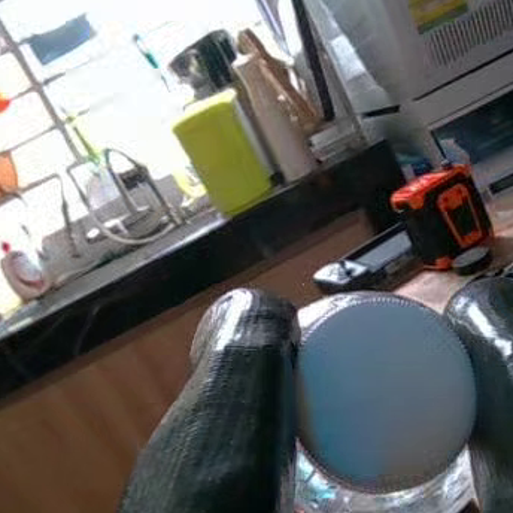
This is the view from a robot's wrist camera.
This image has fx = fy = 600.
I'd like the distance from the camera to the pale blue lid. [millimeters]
87 millimetres.
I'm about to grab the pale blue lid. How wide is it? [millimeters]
26 millimetres.
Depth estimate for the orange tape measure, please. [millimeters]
641 millimetres.
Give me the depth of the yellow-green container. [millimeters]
1129 millimetres.
